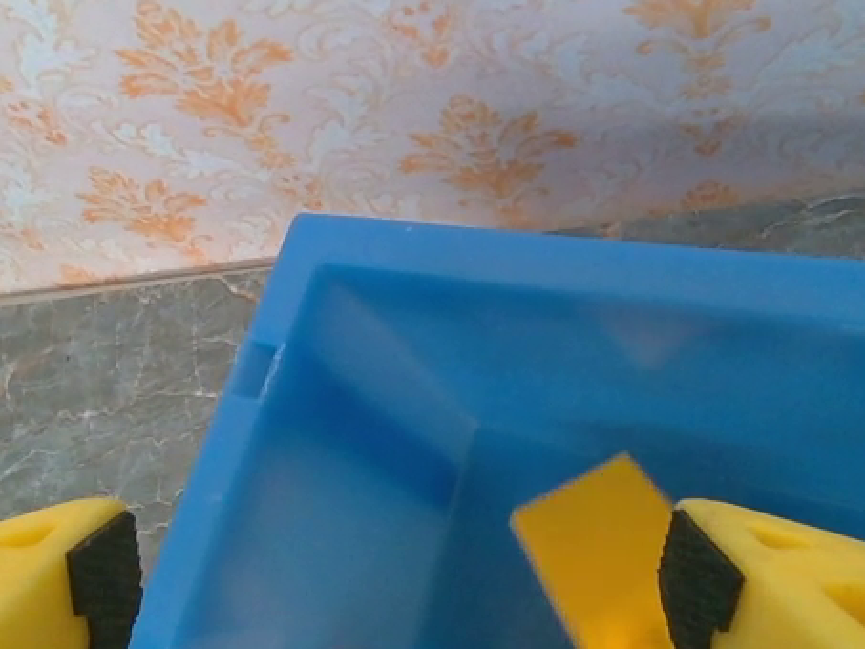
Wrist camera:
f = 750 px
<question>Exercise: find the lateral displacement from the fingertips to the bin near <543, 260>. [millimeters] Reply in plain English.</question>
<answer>Compared with the fingertips, the bin near <543, 260> sits off to the side by 27 mm right.</answer>
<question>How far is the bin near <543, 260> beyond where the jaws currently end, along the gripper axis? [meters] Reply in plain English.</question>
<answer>The forward distance from the fingertips along the gripper's axis to the bin near <543, 260> is 0.055 m.</answer>
